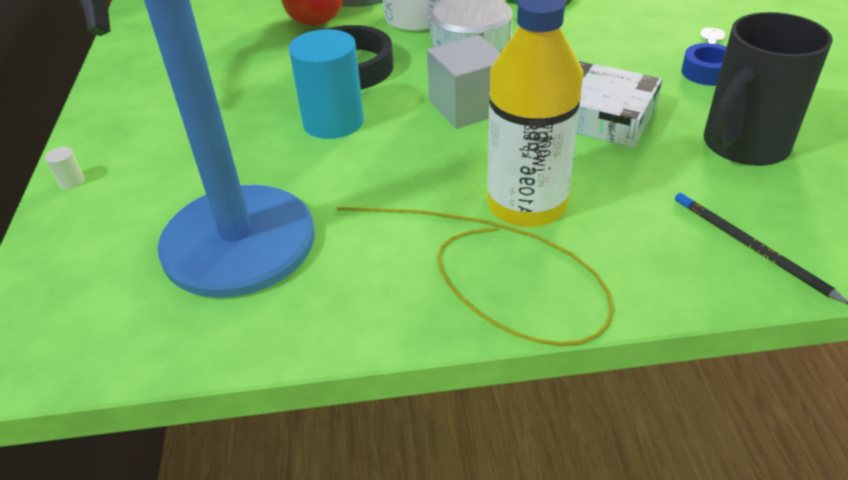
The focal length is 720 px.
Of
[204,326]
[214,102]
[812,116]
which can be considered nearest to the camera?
[214,102]

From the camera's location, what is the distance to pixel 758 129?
1.855ft

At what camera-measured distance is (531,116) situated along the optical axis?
0.478 metres

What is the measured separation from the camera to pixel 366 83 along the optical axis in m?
0.697

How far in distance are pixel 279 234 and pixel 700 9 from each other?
1.796ft

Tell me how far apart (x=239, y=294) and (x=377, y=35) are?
347mm

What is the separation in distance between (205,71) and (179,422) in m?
0.222

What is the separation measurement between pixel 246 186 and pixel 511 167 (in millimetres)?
212

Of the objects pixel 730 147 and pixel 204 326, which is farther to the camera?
pixel 730 147

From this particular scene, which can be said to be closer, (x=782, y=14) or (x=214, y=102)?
(x=214, y=102)

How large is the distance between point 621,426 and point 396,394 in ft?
3.746

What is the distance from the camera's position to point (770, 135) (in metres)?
0.567

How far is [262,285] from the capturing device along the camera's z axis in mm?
503

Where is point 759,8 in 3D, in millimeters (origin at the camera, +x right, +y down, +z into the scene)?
(367, -253, 789)

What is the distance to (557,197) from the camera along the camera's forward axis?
533 millimetres

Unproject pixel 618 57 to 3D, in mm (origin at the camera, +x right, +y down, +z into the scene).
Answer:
(195, -183, 725)

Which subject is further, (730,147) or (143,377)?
(730,147)

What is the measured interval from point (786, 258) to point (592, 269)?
133 mm

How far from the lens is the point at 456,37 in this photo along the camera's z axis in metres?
0.717

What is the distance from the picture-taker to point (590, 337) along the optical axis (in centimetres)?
46.2

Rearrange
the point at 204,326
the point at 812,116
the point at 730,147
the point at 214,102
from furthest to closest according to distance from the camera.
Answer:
the point at 812,116
the point at 730,147
the point at 204,326
the point at 214,102

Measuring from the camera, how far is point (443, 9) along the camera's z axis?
74.2 cm

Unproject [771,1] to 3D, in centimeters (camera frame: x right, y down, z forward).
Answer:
(38.5, -26.4, 80.0)
